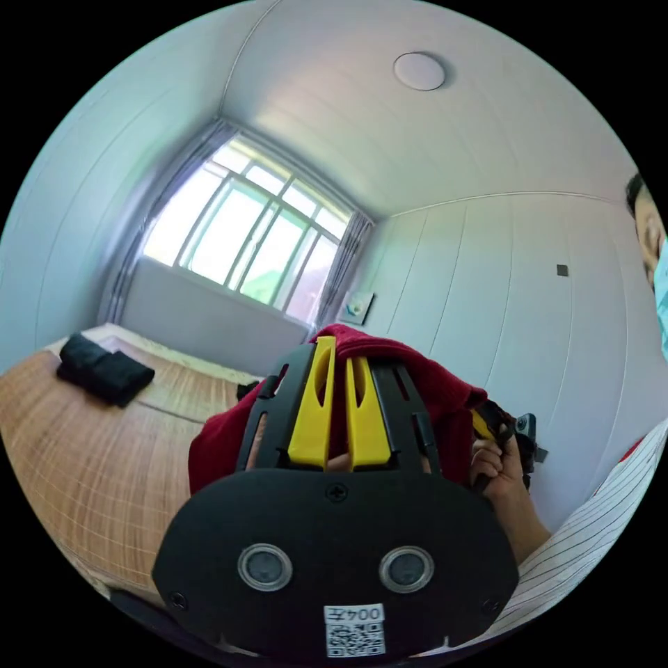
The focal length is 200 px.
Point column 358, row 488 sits 5 centimeters from the camera.
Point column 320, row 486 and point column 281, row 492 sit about 1 centimeter from each other.
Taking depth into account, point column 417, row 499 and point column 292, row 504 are 4 centimeters apart.
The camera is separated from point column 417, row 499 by 4 centimeters.
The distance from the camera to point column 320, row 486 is 5 centimeters.
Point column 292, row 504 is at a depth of 4 centimeters.
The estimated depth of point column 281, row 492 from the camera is 4 centimeters.
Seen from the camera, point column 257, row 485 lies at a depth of 5 centimeters.
